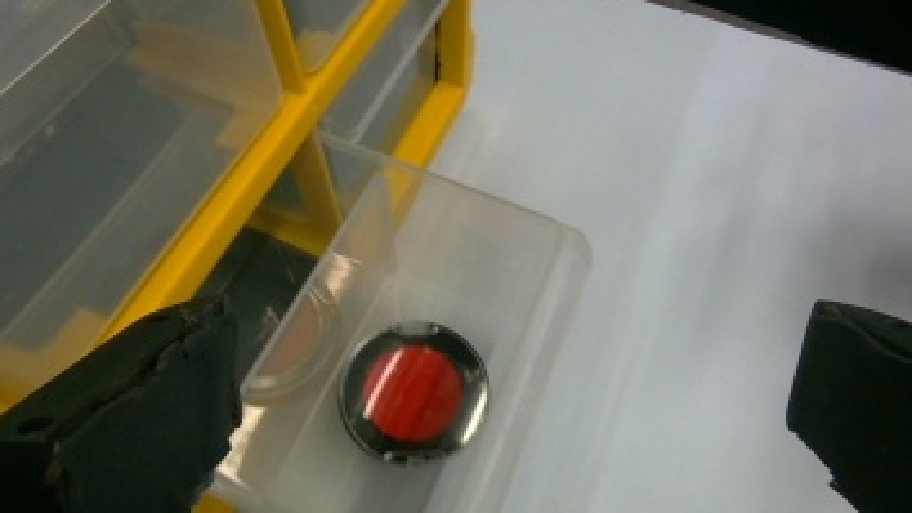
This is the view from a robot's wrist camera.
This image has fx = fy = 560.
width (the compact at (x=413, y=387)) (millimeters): 61
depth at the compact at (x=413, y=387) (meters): 0.232
